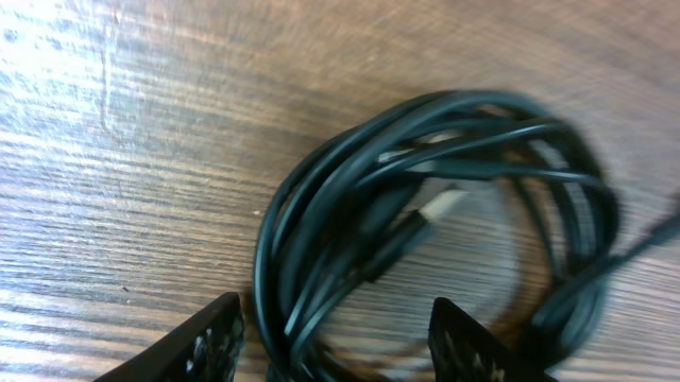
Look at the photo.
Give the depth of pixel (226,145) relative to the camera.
roughly 9.6 cm
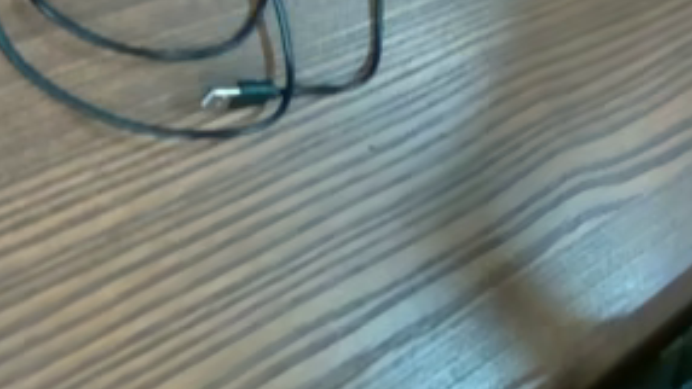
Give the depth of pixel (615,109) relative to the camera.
roughly 44.6 cm
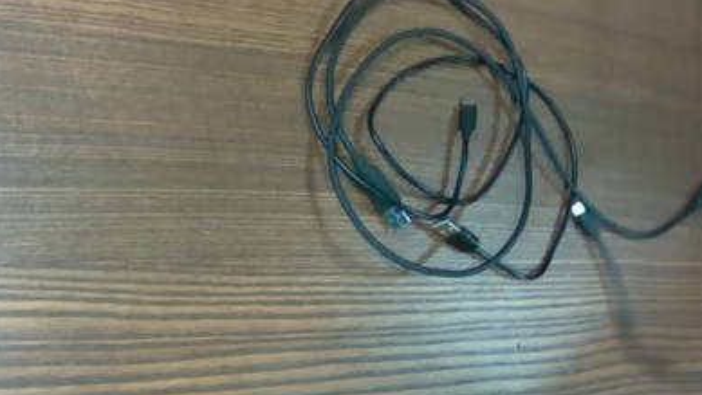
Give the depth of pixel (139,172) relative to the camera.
roughly 28.9 cm
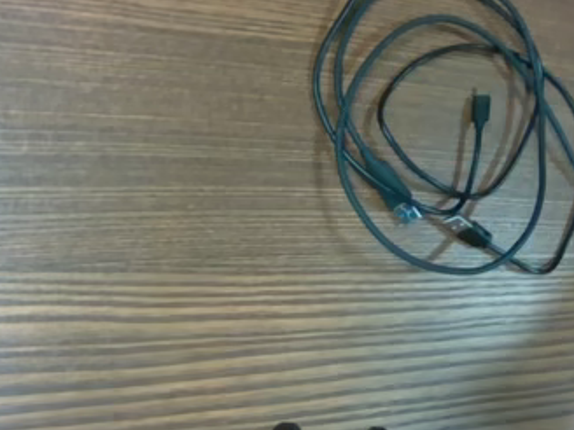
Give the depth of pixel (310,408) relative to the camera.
roughly 29.5 cm
